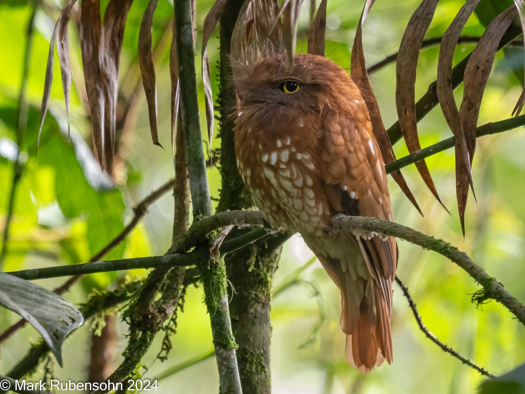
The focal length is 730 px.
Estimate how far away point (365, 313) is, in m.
0.700
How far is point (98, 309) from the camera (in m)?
0.756
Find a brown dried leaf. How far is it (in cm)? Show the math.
Pixel: (476, 93)
Opposite edges: (463, 233), (506, 9)
Size in pixels = √((506 - 463)² + (233 - 9)²) = 228 px
Real size ≈ 17.0 cm
Depth = focal length · real size / size in pixels = 730 · 17.0 / 228 = 54.4 cm
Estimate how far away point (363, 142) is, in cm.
63.9
